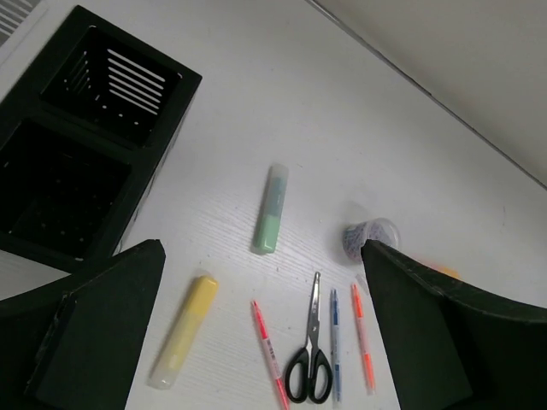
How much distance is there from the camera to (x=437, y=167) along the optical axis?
1.942 ft

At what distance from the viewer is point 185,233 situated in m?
0.382

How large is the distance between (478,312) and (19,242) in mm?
251

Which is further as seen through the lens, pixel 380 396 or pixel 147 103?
pixel 380 396

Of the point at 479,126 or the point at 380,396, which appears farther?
the point at 479,126

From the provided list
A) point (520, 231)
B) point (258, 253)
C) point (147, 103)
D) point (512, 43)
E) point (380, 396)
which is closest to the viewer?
point (147, 103)

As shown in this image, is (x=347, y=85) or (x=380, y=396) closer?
(x=380, y=396)

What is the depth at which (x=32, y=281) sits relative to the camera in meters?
0.313

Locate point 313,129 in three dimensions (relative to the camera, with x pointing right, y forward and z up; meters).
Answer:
(0.055, 0.491, 0.118)

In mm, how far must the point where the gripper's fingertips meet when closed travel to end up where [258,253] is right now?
269

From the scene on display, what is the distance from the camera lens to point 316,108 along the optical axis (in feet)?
1.648

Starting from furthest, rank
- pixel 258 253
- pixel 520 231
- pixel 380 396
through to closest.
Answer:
1. pixel 520 231
2. pixel 380 396
3. pixel 258 253

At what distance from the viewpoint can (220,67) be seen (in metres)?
0.446

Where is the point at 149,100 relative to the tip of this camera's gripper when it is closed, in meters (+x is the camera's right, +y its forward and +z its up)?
(-0.116, 0.171, 0.122)

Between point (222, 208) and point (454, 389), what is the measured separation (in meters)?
0.350

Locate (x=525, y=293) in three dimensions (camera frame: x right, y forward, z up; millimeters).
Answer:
(473, 627, -158)

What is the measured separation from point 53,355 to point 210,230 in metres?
0.320

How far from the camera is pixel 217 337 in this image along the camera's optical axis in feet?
1.227

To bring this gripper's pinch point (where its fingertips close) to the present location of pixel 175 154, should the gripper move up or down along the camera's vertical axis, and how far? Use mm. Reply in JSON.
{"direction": "up", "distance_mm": 82}

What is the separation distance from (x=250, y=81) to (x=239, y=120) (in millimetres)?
65

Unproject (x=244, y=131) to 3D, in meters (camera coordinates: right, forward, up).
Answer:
(-0.041, 0.442, 0.103)

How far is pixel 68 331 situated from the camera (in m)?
0.083

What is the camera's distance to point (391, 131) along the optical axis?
56.1 cm

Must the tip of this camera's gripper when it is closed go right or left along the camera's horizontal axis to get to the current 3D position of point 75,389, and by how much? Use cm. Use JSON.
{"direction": "left", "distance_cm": 4.6}

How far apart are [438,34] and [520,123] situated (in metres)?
0.256

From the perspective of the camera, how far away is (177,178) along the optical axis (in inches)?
15.39

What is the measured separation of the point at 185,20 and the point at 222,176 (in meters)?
0.216
